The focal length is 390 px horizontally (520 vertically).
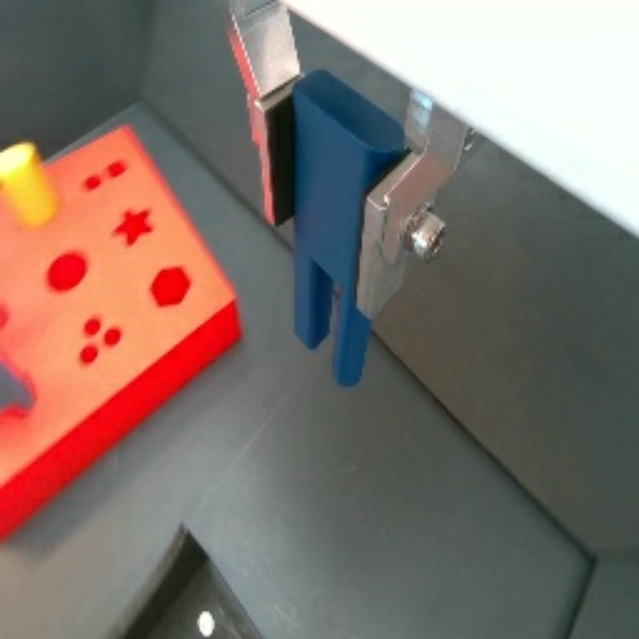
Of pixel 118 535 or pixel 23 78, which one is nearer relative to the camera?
pixel 118 535

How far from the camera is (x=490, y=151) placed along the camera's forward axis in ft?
1.05

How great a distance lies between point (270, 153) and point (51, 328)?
284 millimetres

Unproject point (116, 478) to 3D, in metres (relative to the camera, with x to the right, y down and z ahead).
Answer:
(-0.163, 0.099, 0.321)

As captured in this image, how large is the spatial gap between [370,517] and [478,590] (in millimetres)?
89

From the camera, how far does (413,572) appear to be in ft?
0.98

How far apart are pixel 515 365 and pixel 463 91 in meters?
0.29

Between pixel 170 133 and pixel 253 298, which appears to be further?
pixel 170 133

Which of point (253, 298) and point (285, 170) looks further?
point (253, 298)

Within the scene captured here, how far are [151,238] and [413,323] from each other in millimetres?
253

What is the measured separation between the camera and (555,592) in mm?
296

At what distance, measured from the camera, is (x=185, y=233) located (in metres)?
0.37

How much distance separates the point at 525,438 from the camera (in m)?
0.32

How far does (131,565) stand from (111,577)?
0.01 metres

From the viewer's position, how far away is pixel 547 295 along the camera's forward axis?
0.996 feet

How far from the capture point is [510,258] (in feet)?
1.03

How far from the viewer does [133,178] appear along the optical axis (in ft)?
1.31

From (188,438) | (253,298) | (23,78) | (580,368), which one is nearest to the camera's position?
(580,368)

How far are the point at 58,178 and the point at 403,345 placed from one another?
1.215ft

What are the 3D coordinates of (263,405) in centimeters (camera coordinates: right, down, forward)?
(-4.4, 5.8, 35.3)

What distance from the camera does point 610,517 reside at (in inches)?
11.48

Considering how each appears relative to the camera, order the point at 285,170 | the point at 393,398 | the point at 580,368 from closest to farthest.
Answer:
the point at 285,170 → the point at 580,368 → the point at 393,398

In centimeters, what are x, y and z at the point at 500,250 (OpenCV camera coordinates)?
(15.5, -4.2, 31.9)
